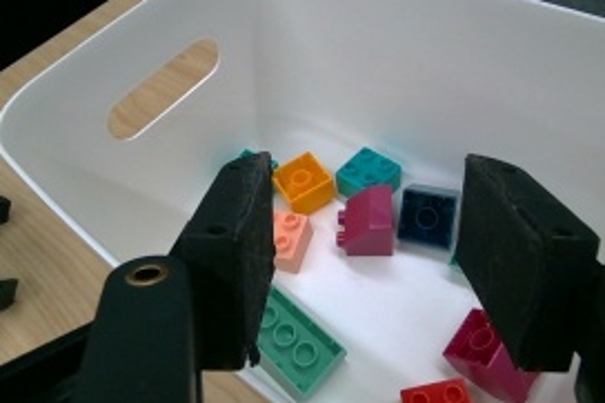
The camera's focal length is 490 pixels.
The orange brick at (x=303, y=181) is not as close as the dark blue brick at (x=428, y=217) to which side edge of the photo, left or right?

Right.

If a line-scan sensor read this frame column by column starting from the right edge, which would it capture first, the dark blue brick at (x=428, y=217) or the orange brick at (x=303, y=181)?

The dark blue brick.

